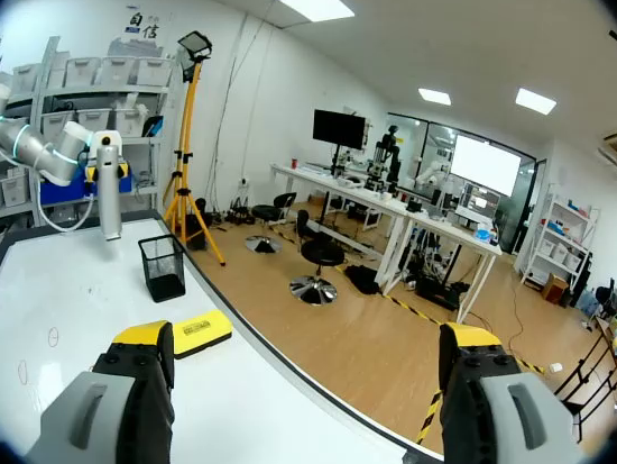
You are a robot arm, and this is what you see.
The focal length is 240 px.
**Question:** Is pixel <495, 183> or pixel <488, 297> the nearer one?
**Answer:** pixel <495, 183>

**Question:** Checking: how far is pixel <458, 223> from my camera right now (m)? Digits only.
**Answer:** 1.76

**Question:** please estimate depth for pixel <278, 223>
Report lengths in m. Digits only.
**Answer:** 3.05

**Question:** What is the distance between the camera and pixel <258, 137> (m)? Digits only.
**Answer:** 2.90

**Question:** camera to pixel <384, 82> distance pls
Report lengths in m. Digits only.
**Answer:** 3.87

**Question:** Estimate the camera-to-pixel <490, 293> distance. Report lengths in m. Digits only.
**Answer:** 2.24

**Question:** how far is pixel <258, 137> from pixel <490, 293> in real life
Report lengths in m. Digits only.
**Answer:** 3.63

